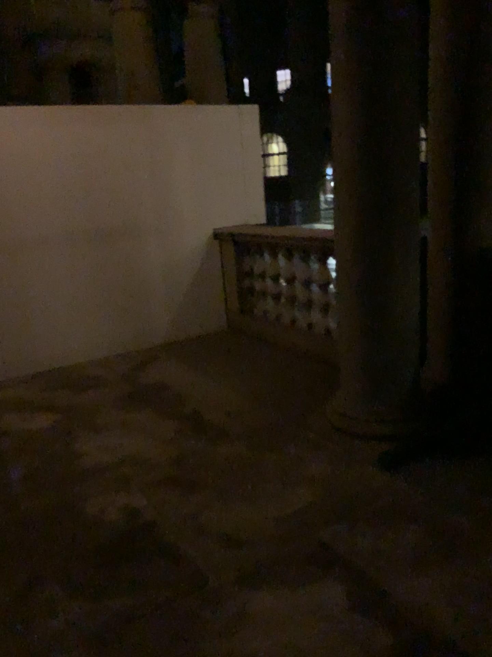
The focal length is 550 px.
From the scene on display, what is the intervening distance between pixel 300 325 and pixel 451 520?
2531 millimetres

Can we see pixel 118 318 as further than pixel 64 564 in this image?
Yes

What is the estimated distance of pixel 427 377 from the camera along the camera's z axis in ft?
10.2

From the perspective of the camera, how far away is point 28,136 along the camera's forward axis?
171 inches

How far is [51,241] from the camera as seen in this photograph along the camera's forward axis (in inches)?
178

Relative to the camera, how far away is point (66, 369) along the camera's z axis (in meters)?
4.57

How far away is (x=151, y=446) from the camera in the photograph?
3090 mm

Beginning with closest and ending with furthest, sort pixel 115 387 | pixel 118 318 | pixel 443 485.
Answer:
pixel 443 485
pixel 115 387
pixel 118 318

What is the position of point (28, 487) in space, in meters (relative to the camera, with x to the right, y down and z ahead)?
(-1.08, 0.83, 2.73)

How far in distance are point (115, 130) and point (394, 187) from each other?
9.66 feet

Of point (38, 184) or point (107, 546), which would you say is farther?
point (38, 184)

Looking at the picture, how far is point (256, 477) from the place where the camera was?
8.75ft

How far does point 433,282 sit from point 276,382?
4.58ft

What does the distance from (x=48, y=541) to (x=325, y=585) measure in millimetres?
1156

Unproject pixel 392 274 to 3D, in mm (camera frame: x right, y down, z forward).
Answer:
(707, -224, 2641)

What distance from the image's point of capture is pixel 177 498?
2539 millimetres

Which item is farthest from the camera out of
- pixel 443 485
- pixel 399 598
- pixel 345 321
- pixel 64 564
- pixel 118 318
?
pixel 118 318

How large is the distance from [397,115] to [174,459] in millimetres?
2021

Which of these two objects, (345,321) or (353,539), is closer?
(353,539)

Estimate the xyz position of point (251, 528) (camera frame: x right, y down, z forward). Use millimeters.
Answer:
(26, 855, 2268)

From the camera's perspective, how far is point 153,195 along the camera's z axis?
4941 millimetres

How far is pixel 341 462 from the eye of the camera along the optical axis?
8.95 feet

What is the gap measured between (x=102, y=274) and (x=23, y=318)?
752 millimetres
